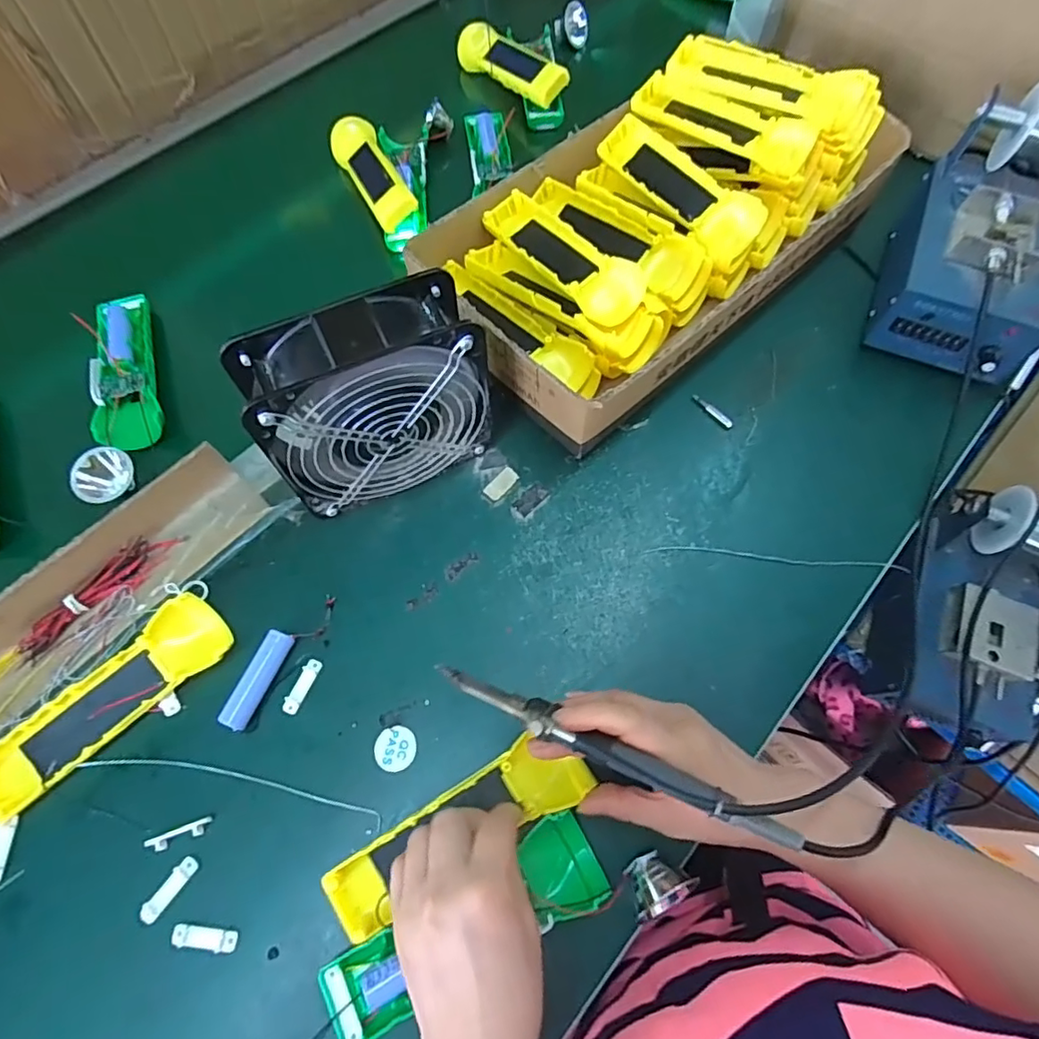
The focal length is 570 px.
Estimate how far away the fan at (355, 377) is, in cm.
39.4
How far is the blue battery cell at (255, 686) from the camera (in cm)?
38.6
